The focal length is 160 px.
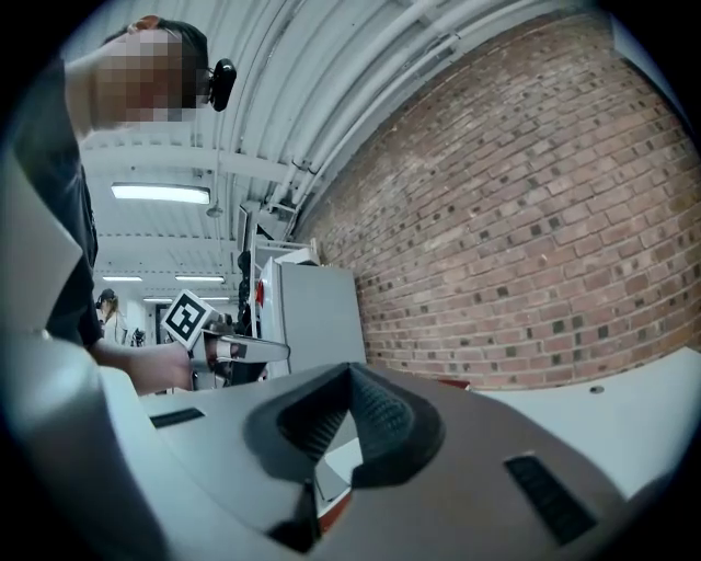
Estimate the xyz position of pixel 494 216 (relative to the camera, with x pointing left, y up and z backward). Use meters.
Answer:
(-0.587, 0.266, -0.539)

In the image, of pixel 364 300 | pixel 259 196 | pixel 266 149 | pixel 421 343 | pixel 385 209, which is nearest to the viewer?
pixel 421 343

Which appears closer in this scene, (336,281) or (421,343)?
(421,343)

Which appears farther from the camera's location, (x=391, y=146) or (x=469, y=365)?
(x=391, y=146)

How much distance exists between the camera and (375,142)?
1105 millimetres

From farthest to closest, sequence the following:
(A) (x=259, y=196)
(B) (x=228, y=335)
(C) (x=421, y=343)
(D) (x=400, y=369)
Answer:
1. (A) (x=259, y=196)
2. (D) (x=400, y=369)
3. (C) (x=421, y=343)
4. (B) (x=228, y=335)

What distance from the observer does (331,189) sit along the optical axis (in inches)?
63.29

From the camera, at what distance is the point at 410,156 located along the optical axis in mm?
858

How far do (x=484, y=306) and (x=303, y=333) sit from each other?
85.6cm

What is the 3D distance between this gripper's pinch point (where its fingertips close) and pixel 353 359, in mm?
963

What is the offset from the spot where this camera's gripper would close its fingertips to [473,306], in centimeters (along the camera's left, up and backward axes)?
(-51.8, -5.8, -50.2)

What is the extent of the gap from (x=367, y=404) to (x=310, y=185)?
1.833m

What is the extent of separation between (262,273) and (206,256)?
316.7 centimetres

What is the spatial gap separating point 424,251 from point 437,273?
0.444ft

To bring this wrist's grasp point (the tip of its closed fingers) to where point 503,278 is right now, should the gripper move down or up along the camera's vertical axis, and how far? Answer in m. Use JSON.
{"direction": "up", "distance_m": 0.058}

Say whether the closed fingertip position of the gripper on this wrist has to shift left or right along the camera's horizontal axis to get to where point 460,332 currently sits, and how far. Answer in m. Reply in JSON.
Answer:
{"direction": "right", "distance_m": 0.485}

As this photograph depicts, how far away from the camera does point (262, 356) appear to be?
0.215 meters

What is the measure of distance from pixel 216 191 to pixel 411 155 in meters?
2.106

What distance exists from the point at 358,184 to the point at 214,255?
3.398 meters

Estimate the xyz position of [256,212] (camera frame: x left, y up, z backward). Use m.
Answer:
(1.275, 0.897, -1.896)

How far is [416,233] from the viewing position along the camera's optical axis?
0.844 metres

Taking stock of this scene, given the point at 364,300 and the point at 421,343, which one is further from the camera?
the point at 364,300

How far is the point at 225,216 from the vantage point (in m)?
2.092

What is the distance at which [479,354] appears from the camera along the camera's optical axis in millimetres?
569

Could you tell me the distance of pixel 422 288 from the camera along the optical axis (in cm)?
81.3

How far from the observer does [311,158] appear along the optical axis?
137.0 centimetres

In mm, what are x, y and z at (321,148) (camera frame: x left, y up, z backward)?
(277, 1127, -1176)
